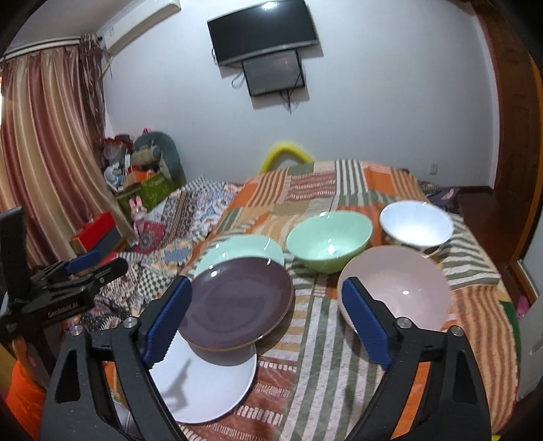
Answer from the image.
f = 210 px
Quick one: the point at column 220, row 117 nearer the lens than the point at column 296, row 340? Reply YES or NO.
NO.
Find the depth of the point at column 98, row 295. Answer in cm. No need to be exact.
60 cm.
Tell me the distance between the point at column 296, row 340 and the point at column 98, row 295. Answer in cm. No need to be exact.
79 cm.
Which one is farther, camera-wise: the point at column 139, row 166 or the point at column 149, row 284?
The point at column 139, row 166.
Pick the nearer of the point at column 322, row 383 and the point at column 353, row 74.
The point at column 322, row 383.
